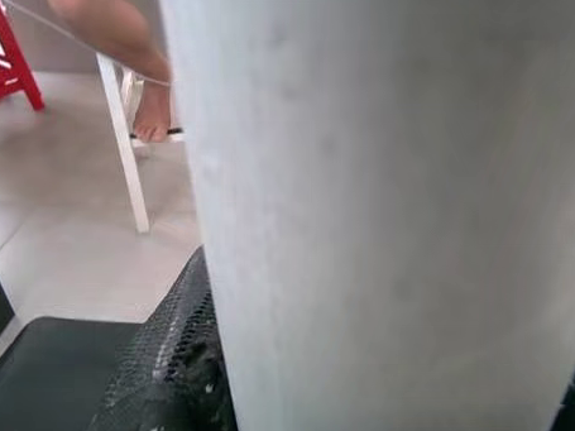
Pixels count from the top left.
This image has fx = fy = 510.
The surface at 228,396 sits 64 millimeters from the camera.
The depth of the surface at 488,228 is 48 millimeters.
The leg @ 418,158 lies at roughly 45 millimeters from the camera.
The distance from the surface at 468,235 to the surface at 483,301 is 9 millimeters.
